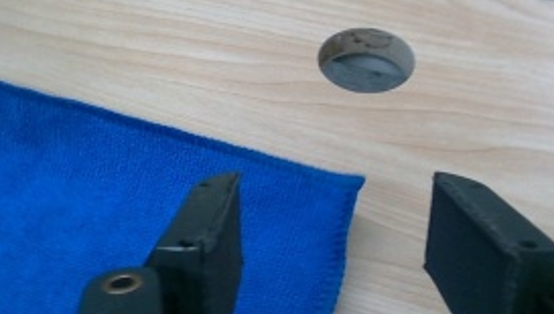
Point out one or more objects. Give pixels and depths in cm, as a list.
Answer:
- cloth [21, 199]: 18.9 cm

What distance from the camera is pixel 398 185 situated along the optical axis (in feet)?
0.60

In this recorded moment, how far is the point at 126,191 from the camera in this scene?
0.19 meters

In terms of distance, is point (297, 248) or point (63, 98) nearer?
point (297, 248)

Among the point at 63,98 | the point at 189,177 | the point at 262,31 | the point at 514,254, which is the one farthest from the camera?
the point at 262,31

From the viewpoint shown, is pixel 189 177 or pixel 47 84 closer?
pixel 189 177

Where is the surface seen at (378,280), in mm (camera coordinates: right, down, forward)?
(37, 46, 159)

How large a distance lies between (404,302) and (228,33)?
0.557ft

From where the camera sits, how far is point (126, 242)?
17.4cm

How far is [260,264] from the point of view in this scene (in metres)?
0.16

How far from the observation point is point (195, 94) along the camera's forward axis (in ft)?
0.73

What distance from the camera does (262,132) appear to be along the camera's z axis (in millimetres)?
205

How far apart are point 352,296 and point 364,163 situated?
60mm

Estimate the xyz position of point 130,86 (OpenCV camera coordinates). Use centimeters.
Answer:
(-7.4, -3.6, 22.9)

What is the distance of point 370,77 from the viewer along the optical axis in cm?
22.1

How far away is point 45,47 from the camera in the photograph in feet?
0.83

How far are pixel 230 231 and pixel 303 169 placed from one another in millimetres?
101

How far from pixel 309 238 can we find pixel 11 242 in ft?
0.39
